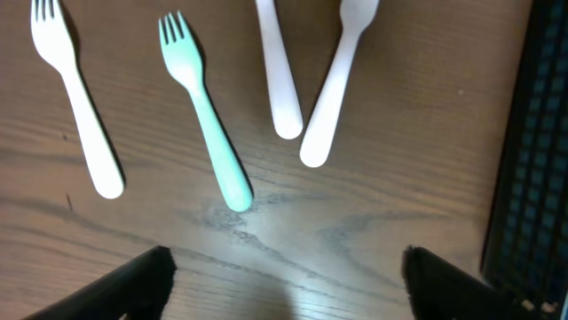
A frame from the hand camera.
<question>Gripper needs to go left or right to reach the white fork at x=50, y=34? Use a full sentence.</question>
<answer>To reach the white fork at x=50, y=34, the hand has to go left.</answer>
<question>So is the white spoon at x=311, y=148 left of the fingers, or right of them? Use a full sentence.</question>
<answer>Horizontally, the white spoon at x=311, y=148 is offset from the gripper to the right.</answer>
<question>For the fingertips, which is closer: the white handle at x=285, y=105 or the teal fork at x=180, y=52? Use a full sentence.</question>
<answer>Of the teal fork at x=180, y=52 and the white handle at x=285, y=105, the fingertips are closer to the white handle.</answer>
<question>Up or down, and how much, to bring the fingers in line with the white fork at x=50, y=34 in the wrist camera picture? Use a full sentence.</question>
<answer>The vertical component of the white fork at x=50, y=34's offset from the gripper axis, in the wrist image, is 6.3 cm up.</answer>
